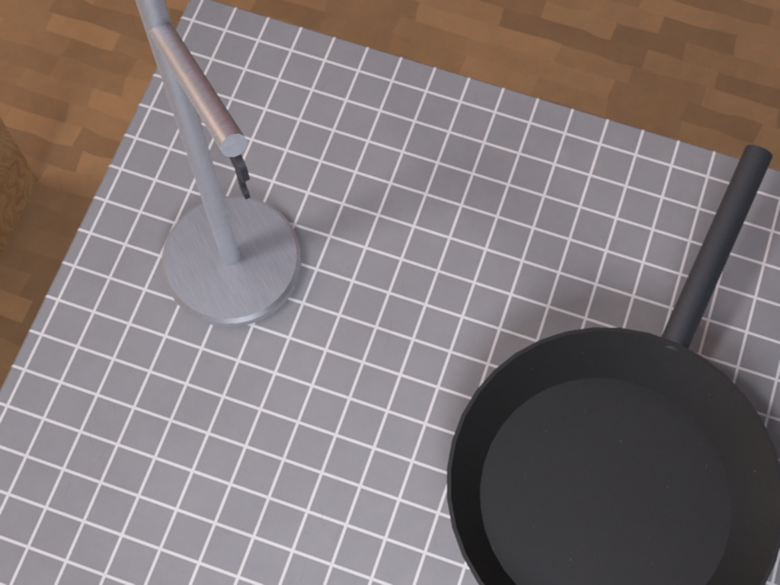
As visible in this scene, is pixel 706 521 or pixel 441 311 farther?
pixel 441 311

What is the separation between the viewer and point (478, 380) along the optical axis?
917 millimetres

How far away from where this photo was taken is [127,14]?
1750 mm

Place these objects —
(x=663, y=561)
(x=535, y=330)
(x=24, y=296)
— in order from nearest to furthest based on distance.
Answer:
(x=663, y=561)
(x=535, y=330)
(x=24, y=296)

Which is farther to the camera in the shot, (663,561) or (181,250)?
(181,250)

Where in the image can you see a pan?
[621,451]

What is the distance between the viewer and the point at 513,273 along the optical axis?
94.9cm

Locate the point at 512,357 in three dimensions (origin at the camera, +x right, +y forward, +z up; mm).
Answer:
(90, 876, -48)

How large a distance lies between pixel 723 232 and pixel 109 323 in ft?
1.569

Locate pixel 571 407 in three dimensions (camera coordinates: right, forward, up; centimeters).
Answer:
(13.8, 90.5, -8.7)

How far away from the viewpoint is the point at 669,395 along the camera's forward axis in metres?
0.906

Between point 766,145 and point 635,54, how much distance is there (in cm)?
22.9

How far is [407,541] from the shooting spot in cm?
87.2

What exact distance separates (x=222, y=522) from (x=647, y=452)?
12.65 inches

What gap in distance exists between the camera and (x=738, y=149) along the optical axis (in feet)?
5.484

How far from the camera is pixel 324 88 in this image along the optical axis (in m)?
1.010

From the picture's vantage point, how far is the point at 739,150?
1.671 meters

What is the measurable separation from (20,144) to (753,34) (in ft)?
3.507
